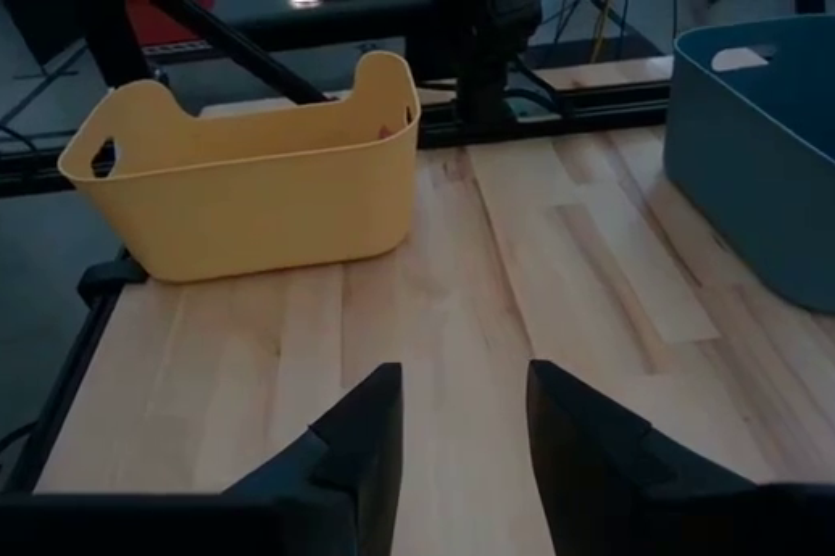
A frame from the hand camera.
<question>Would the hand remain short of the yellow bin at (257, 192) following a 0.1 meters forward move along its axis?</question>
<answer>Yep</answer>
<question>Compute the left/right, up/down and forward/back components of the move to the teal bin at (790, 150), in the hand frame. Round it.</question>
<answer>Roughly 0.24 meters to the right, 0.02 meters up and 0.25 meters forward.</answer>
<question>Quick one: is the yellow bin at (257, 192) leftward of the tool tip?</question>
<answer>Yep</answer>
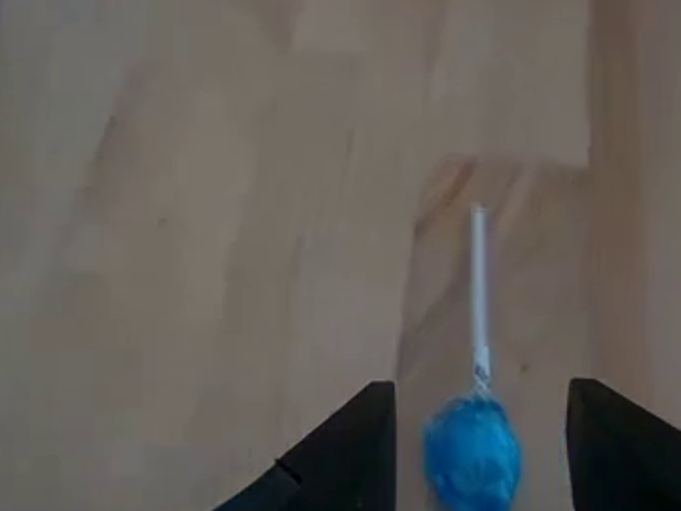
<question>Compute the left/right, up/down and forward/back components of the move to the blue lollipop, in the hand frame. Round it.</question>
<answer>Roughly 0.00 meters to the right, 0.02 meters down and 0.02 meters forward.</answer>
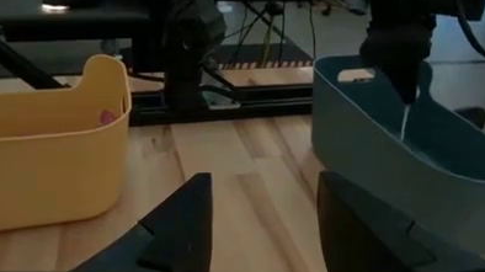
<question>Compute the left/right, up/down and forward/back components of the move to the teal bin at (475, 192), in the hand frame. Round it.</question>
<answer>Roughly 0.20 meters to the right, 0.12 meters down and 0.19 meters forward.</answer>
